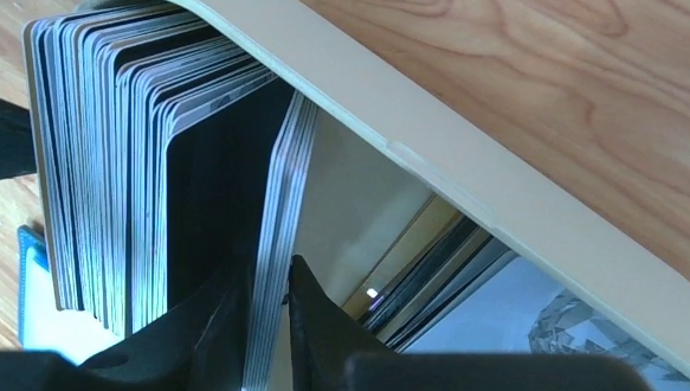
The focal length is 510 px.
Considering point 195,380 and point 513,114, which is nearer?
point 195,380

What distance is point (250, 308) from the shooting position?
0.391 feet

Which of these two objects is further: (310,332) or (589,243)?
(589,243)

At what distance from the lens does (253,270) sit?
0.118m

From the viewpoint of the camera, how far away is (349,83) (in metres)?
0.110

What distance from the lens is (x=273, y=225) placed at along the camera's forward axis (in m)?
0.112

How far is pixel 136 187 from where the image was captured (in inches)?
4.13

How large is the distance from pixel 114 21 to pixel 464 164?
0.079m

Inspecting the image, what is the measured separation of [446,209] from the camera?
0.468 feet

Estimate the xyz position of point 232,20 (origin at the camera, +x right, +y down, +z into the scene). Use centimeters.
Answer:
(-2.3, -3.5, 10.0)

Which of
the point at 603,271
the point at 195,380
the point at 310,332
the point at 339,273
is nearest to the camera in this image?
the point at 195,380

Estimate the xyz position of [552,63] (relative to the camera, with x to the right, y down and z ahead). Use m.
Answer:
(0.047, -0.031, 0.124)

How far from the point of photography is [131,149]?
0.101m

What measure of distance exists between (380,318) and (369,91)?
7.7cm

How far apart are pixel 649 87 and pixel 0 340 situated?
1.214 feet

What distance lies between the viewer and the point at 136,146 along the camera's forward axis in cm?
10.1

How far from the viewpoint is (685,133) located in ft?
0.396

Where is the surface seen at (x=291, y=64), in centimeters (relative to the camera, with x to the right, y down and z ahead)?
(-1.1, -2.6, 10.0)

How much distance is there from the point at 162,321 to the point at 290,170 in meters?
0.043

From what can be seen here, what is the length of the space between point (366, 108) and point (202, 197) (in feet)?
0.134

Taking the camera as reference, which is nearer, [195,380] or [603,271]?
[195,380]

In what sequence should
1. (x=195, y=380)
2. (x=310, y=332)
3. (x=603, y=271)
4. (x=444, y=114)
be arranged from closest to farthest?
(x=195, y=380) < (x=310, y=332) < (x=603, y=271) < (x=444, y=114)
